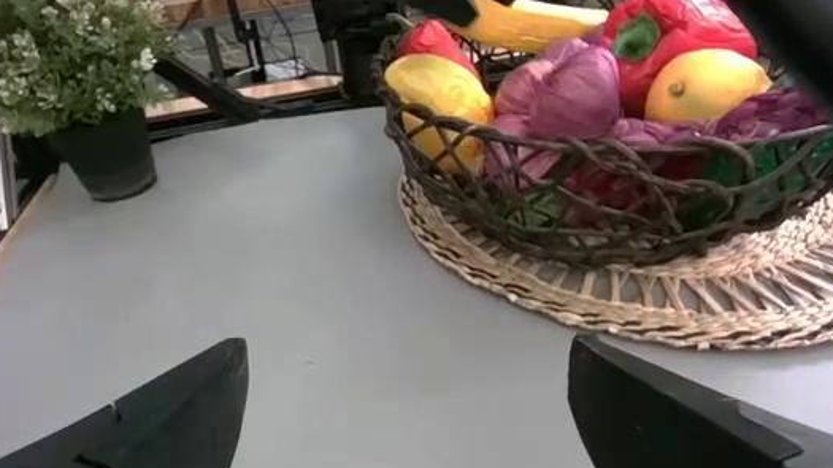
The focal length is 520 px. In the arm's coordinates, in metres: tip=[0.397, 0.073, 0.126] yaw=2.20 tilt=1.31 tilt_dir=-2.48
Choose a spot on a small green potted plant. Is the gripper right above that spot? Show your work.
Small green potted plant: pixel (48, 67)
Going straight down, the gripper lands: below the picture
Error right in the picture: about -0.237 m
Error up in the picture: about 0.303 m
Picture right, in the arm's axes = (cos(yaw), sin(yaw)) = (cos(2.20), sin(2.20)) = (-0.589, 0.808)
Picture up, in the arm's axes = (-sin(yaw), cos(yaw)) = (-0.808, -0.589)
Move = error right * picture right + error up * picture up = -0.237 * (-0.589, 0.808) + 0.303 * (-0.808, -0.589) = (-0.105, -0.370) m
New position = tip + move = (0.397, 0.073) + (-0.105, -0.370) = (0.292, -0.297) m
Distance to move = sqrt((-0.105)^2 + (-0.370)^2) = 0.385 m
Lined up (within 0.02 m)? 0.385 >= 0.02, so no
